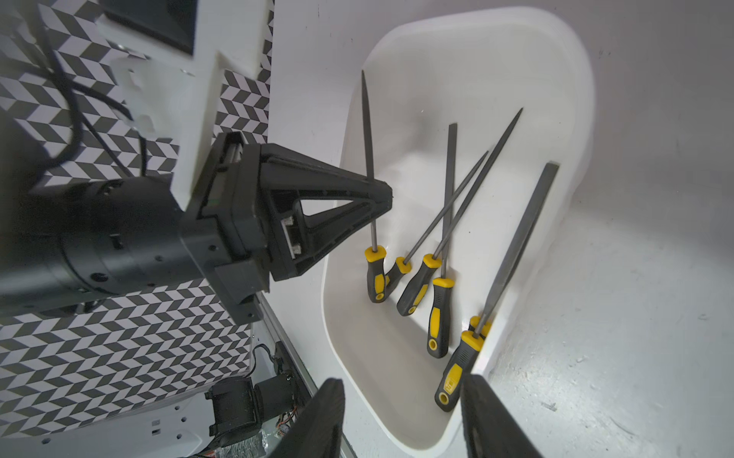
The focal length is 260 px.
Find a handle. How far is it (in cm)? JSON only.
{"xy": [416, 288], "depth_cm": 22.5}
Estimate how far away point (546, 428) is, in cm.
16.7
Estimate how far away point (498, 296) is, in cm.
18.1
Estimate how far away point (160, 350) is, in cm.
61.1
